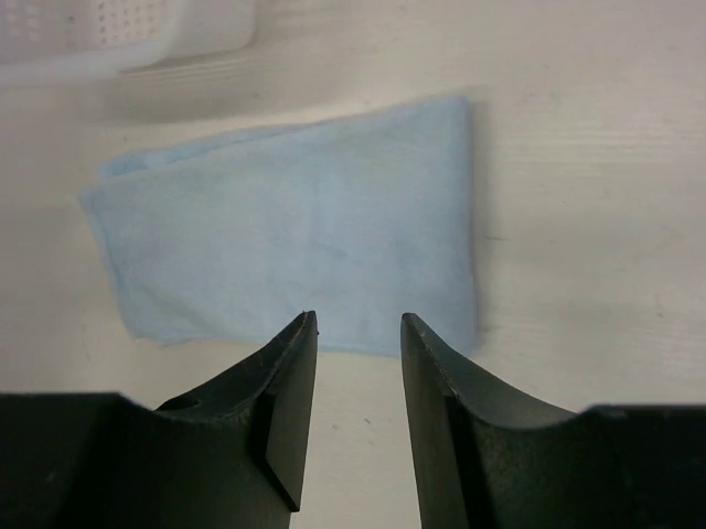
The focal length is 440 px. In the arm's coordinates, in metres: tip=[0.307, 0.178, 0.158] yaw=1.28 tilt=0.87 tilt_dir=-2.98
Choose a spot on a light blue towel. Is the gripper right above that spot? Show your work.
Light blue towel: pixel (228, 234)
Where the gripper would land: (466, 273)
Offset right in the image ≈ -0.197 m
Offset up in the image ≈ 0.023 m
Image right, in the arm's axes = (cos(yaw), sin(yaw)) = (cos(1.28), sin(1.28)) = (0.287, 0.958)
Image up, in the arm's axes = (-sin(yaw), cos(yaw)) = (-0.958, 0.287)
Move = offset right · image right + offset up · image up = -0.197 · (0.287, 0.958) + 0.023 · (-0.958, 0.287) = (-0.079, -0.182) m
Goal = tip + move = (0.307, 0.178) + (-0.079, -0.182) = (0.228, -0.004) m
Length of the move = √((-0.079)² + (-0.182)²) = 0.198 m
Lined up (within 0.02 m)? 0.198 ≥ 0.02, so no
